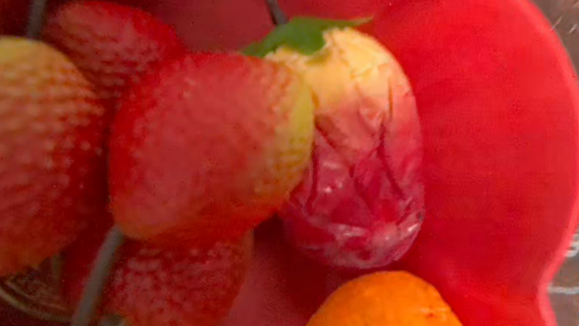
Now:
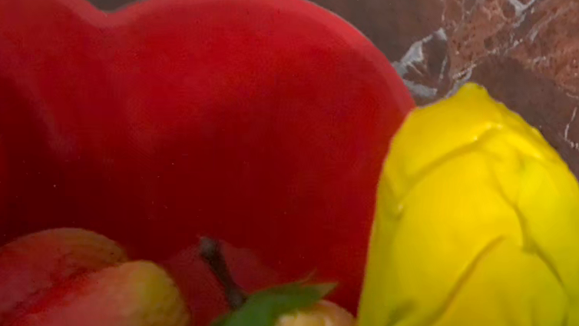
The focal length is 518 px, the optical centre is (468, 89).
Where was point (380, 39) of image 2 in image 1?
out of view
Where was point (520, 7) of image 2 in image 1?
out of view
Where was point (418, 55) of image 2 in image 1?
out of view
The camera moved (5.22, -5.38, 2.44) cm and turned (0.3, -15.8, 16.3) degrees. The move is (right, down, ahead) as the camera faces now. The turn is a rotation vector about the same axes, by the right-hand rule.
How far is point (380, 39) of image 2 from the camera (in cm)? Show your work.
Same point in image 1: out of view, so can't triangulate
Estimated depth ≈ 18.2 cm
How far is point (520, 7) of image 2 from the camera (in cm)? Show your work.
Same point in image 1: out of view, so can't triangulate
Estimated depth ≈ 19.1 cm
